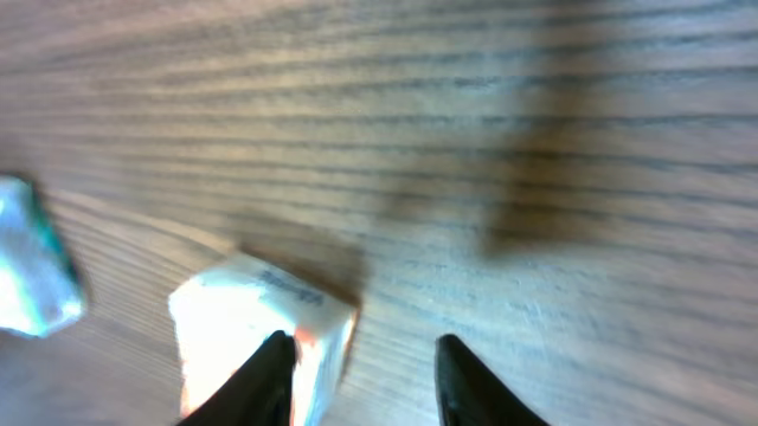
How far do the fingertips need to slide left or right to match up with the teal packet (inches)? Digits only. Use signs: + is left.
Answer: 6.3
If the end effector travels 2 inches straight along where it's pointed, does it stop short of the teal packet?
Answer: Yes.
